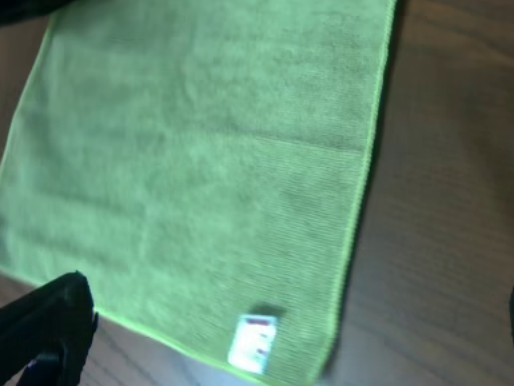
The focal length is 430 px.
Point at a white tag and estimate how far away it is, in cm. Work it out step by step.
Location: (255, 327)
Edge pixels: (235, 336), (270, 347)
Size in the image = √((270 - 235)² + (347 - 336)²) = 37 px
Physical size ≈ 2.3 cm
Depth = focal length · physical size / size in the image = 430 · 2.3 / 37 = 26.7 cm
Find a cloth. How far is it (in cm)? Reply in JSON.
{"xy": [179, 184], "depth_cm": 30.3}
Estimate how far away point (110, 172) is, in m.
0.326
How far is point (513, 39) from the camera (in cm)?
25.1
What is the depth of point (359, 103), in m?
0.273
